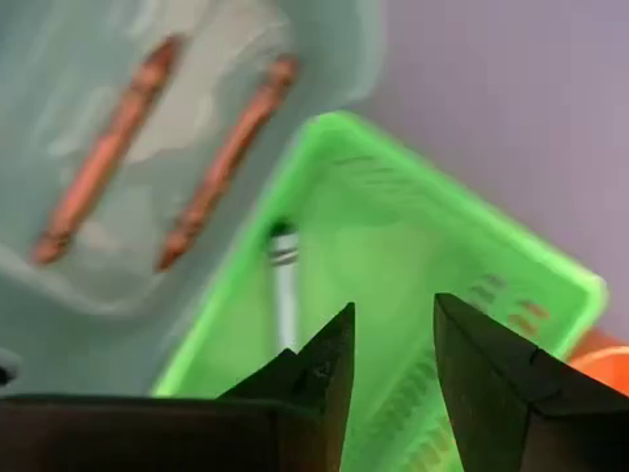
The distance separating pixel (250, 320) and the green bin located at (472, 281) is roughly 96 mm.
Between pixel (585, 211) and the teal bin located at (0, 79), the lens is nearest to the teal bin located at (0, 79).
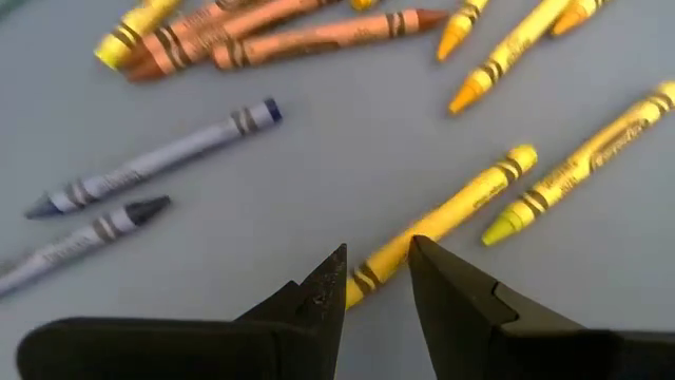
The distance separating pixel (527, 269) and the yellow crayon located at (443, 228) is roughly 31 mm.
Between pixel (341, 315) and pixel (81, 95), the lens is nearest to pixel (341, 315).
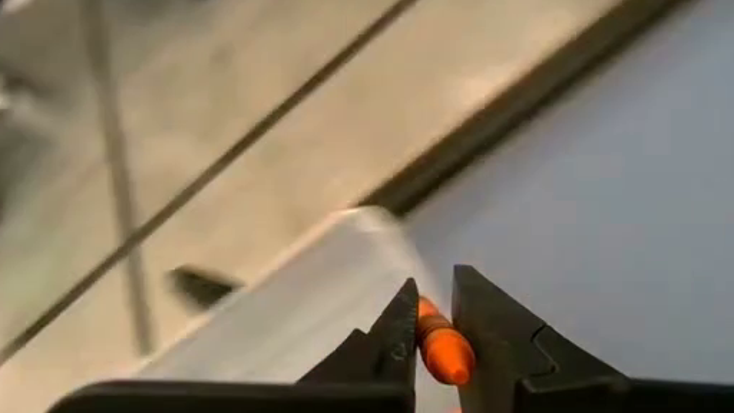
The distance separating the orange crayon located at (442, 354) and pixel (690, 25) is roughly 255 mm.
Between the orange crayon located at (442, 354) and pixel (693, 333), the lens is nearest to the orange crayon located at (442, 354).
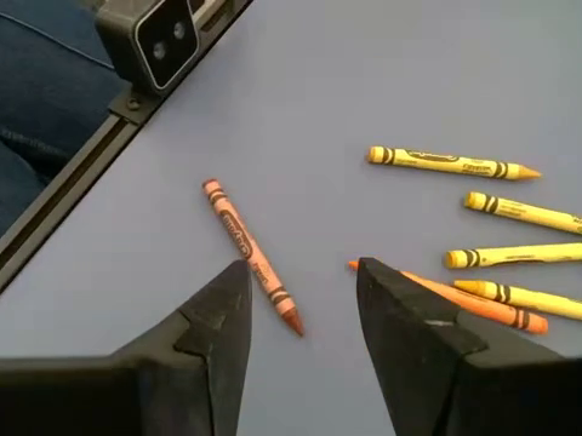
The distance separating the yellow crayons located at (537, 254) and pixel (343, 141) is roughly 113 mm.
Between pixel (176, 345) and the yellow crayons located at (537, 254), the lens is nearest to pixel (176, 345).
